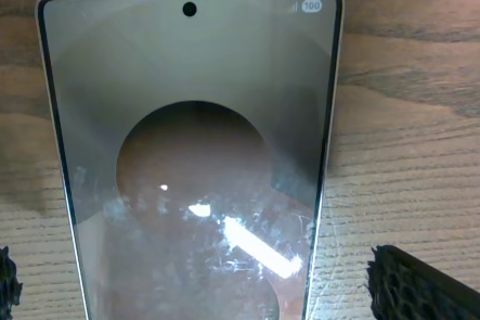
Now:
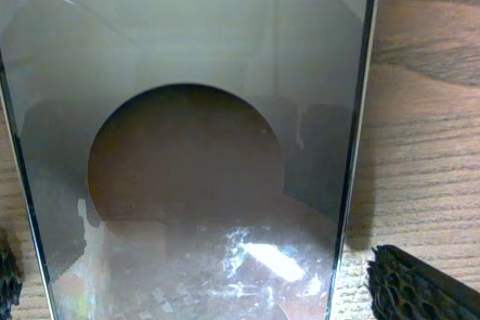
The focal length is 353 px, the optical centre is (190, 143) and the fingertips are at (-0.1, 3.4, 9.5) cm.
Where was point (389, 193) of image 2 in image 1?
[358, 188]
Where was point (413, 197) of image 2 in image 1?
[377, 192]
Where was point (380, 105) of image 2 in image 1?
[348, 118]
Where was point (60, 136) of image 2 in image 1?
[96, 141]
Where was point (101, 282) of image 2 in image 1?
[123, 260]
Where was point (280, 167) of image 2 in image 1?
[267, 166]
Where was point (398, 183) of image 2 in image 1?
[365, 180]
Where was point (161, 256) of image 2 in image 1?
[173, 238]
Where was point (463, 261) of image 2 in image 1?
[420, 245]
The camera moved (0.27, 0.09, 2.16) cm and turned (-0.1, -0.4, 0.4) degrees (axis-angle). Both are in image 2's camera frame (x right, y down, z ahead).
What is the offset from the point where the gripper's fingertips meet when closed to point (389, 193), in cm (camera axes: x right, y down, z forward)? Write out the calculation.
Match in image 1: (358, 188)
Lens distortion: small
With the camera's turn undone = (358, 188) rotated by (0.1, 0.4, -0.4) degrees = (361, 186)
Parallax in x = 361 - 389 = -28 px
Pixels from centre = 361 - 190 = 171 px
Depth = (focal length · move right - pixels from centre · move ahead) / parallax = (353 · 0.27 - 171 · 2.16) / (-28) = (95.31 - 369.36) / (-28) = -274.05 / (-28) = 9.8 cm
Right of the camera = (x - centre x) · depth / focal length = (389 - 190) · 9.8 / 353 = 5.5 cm
Down from the camera = (y - centre y) · depth / focal length = (193 - 143) · 9.8 / 353 = 1.4 cm
From the fingertips = (right, down, depth) - fingertips = (5.5, 1.4, 9.8) - (-0.1, 3.4, 9.5) = (5.6, -2.0, 0.3) cm
Would closing now pinch that exact spot? no
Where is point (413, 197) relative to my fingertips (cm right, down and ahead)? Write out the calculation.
Match in image 1: (377, 192)
Lens distortion: small
With the camera's turn undone = (377, 192) rotated by (0.1, 0.4, -0.4) degrees = (380, 190)
Parallax in x = 380 - 413 = -33 px
Pixels from centre = 380 - 190 = 190 px
Depth = (focal length · move right - pixels from centre · move ahead) / parallax = (353 · 0.27 - 190 · 2.16) / (-33) = (95.31 - 410.4) / (-33) = -315.09 / (-33) = 9.5 cm
Right of the camera = (x - centre x) · depth / focal length = (413 - 190) · 9.5 / 353 = 6.0 cm
Down from the camera = (y - centre y) · depth / focal length = (197 - 143) · 9.5 / 353 = 1.5 cm
From the fingertips = (right, down, depth) - fingertips = (6.0, 1.5, 9.5) - (-0.1, 3.4, 9.5) = (6.1, -1.9, 0.0) cm
Would closing now pinch that exact spot? no
